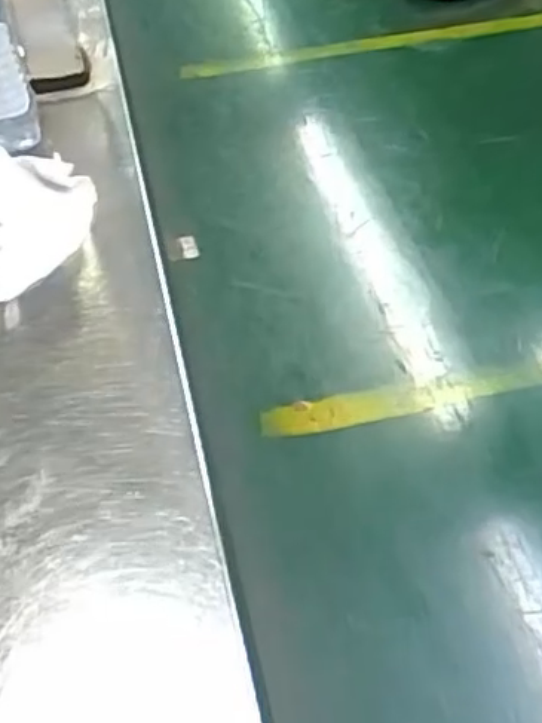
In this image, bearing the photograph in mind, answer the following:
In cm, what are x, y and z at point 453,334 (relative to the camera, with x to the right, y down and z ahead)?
(10.7, -1.6, 49.3)

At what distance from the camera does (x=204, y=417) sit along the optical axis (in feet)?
1.540

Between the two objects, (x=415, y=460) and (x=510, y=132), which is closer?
(x=415, y=460)

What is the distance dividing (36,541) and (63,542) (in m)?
0.013

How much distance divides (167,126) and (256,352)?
22.7cm

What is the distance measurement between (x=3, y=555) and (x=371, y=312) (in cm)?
24.6

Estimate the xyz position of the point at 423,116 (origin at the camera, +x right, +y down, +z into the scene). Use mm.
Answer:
(116, -186, 621)

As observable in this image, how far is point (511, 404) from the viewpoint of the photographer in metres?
0.459

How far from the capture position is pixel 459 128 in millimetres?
610

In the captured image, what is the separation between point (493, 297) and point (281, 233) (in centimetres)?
14.2

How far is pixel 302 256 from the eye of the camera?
0.540m

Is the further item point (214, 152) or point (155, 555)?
point (214, 152)

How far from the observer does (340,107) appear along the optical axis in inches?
24.62

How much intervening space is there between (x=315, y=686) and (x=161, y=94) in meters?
0.453

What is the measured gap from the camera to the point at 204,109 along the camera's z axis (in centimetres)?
63.9

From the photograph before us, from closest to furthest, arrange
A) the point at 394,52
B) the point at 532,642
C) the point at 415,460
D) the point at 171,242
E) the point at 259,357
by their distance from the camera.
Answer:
the point at 532,642 → the point at 415,460 → the point at 259,357 → the point at 171,242 → the point at 394,52

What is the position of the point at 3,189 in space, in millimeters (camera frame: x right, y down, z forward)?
(-173, -112, 532)

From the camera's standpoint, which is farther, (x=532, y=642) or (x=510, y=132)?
(x=510, y=132)

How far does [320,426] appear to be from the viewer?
18.05 inches

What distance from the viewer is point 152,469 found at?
1.368 feet

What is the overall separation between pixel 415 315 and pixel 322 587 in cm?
17.4

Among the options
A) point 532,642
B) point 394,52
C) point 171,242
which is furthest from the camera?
point 394,52

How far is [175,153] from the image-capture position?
0.602 m
